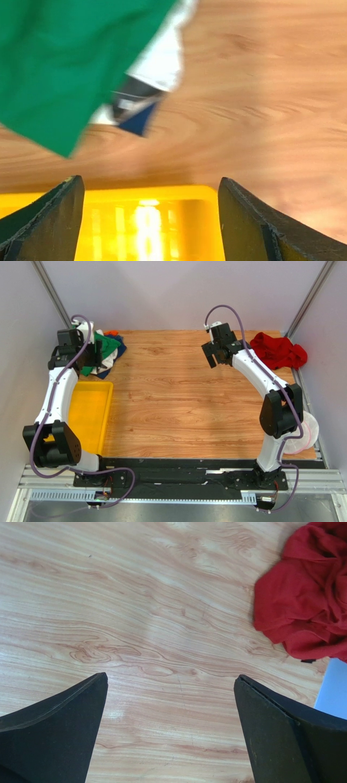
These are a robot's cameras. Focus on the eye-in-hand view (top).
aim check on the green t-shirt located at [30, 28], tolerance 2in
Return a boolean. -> false
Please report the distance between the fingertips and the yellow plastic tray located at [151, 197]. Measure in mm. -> 161mm
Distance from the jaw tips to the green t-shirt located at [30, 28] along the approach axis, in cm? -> 14.6cm
